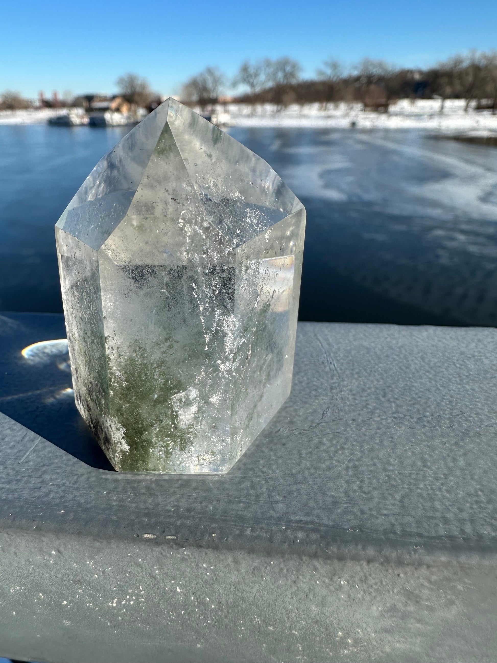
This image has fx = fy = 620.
Is the breadth of the quartz crystal tower smaller than 80 millimeters? yes
How long do you think the quartz crystal tower is, in mm? Number only. 77
